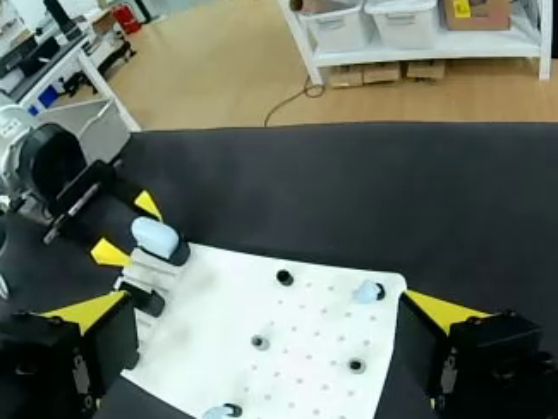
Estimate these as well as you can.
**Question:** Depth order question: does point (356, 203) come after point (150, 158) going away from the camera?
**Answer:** No

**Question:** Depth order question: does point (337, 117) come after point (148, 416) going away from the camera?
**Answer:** Yes

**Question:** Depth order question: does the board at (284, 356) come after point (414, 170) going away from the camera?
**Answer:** No

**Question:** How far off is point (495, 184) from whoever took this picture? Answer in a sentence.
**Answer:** Seen from the camera, point (495, 184) lies at a depth of 28.6 centimetres.

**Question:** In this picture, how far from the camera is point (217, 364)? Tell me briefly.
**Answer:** The camera depth at point (217, 364) is 28.3 centimetres.

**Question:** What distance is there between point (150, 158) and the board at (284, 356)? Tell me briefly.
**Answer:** From point (150, 158) to the board at (284, 356) it is 37.7 centimetres.

